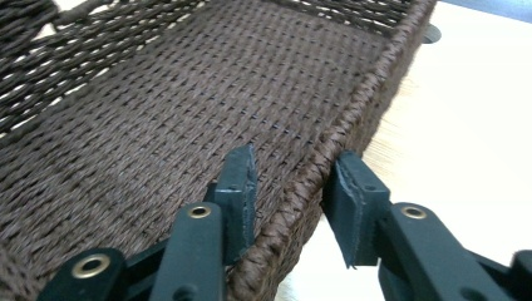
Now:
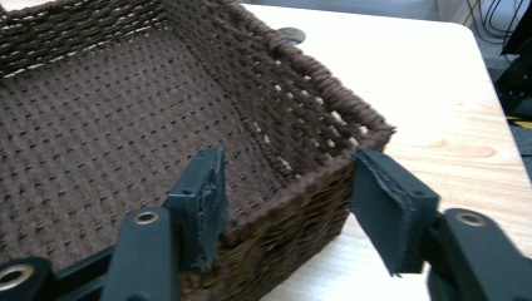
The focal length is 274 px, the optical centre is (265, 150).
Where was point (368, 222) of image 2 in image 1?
on the gripper
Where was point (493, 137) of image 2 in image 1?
out of view
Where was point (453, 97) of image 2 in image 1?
out of view
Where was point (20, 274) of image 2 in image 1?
on the gripper
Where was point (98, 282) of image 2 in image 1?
on the gripper
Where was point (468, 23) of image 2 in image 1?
out of view
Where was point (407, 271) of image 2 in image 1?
on the gripper
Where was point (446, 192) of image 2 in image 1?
out of view
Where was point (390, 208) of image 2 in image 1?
on the gripper
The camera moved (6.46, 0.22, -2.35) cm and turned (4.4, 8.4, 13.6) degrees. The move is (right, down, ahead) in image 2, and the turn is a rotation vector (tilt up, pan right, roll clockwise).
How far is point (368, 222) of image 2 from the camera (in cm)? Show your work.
In image 1: it moves with the camera, so can't triangulate
Depth ~ 9.3 cm
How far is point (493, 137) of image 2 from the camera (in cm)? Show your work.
In image 1: out of view, so can't triangulate
Depth ~ 26.2 cm
